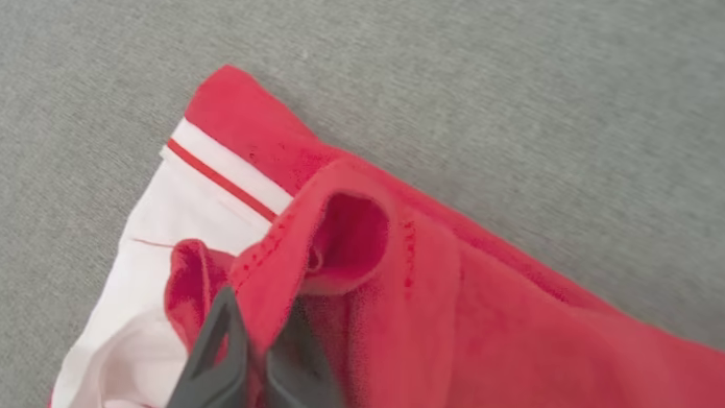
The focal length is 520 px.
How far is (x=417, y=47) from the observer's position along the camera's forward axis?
0.204 metres

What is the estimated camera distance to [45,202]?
22.0 cm

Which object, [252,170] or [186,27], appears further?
[186,27]

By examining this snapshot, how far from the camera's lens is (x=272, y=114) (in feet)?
0.621

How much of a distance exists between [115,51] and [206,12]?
0.051 metres

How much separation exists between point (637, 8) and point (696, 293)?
97 mm

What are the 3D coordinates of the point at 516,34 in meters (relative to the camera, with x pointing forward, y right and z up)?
(0.200, 0.054, 0.060)

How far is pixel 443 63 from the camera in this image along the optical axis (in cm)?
20.0

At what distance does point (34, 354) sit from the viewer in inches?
7.92

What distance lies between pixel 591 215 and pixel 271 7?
148mm

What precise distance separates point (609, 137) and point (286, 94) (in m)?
0.112

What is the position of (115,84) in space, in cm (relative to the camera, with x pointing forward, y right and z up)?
(23.0, -11.7, 5.8)

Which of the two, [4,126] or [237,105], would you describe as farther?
[4,126]

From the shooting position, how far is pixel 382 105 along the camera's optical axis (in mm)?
198

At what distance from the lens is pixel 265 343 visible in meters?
0.084

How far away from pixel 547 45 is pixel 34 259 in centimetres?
22.8

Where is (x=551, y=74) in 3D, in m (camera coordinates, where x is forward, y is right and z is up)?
(0.193, 0.063, 0.044)

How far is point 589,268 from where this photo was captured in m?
0.172

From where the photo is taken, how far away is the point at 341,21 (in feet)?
0.702

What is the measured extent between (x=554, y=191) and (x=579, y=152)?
15mm
